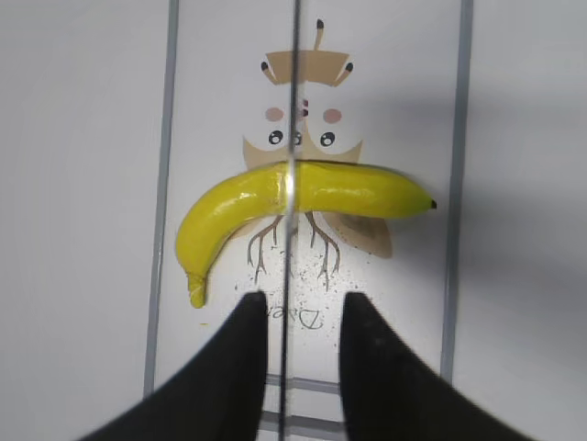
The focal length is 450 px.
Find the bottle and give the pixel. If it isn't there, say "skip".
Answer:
skip
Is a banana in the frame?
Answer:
Yes.
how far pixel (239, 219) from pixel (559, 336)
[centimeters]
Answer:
22.7
